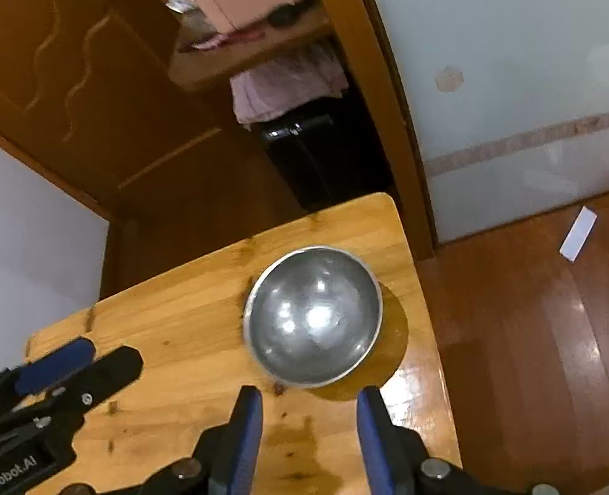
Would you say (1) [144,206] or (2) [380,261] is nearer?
(2) [380,261]

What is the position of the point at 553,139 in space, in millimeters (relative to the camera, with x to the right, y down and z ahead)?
(548, -261, 680)

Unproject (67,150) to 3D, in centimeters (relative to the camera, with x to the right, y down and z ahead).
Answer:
(-92.3, -41.1, 123.9)

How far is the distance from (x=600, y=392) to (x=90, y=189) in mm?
1938

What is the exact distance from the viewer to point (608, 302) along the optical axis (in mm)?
756

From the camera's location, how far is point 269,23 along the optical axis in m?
0.557

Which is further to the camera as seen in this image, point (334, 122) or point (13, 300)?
point (13, 300)

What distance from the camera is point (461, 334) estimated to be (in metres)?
0.892

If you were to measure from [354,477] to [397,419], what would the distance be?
0.195 ft

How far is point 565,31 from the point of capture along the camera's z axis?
1.462 feet

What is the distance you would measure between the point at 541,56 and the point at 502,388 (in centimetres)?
74.7

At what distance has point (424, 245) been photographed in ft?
3.144

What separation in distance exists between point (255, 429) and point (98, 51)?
4.166ft

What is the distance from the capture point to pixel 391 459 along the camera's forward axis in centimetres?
7.8

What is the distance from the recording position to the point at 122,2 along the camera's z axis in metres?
0.833

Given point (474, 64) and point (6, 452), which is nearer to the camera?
point (6, 452)

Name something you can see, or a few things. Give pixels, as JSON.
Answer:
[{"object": "door", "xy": [0, 59]}]

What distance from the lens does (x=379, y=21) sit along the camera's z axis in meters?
0.445
